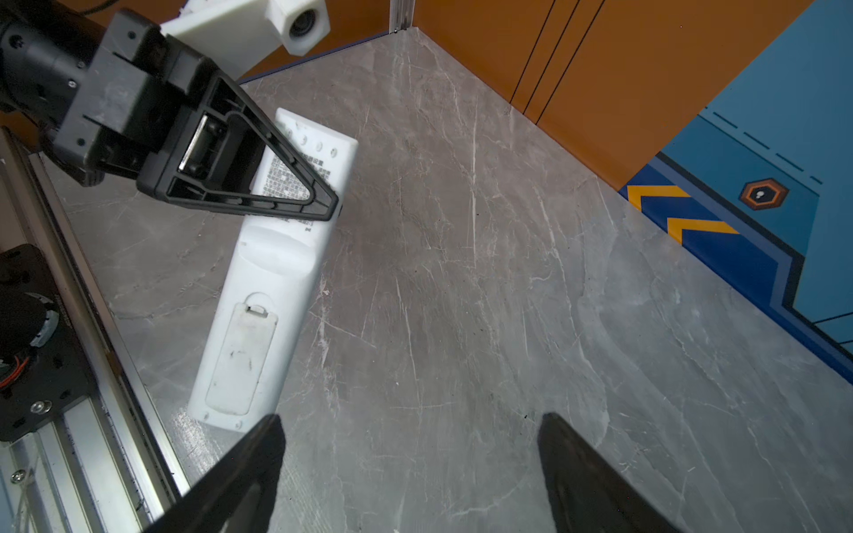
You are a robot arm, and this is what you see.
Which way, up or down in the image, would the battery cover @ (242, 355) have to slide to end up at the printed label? Up.
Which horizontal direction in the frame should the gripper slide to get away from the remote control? Right.
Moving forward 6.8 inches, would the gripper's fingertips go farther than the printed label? Yep.
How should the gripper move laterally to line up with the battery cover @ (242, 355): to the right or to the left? Left.
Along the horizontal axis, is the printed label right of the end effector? Nope.
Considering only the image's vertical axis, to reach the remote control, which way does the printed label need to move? Down.
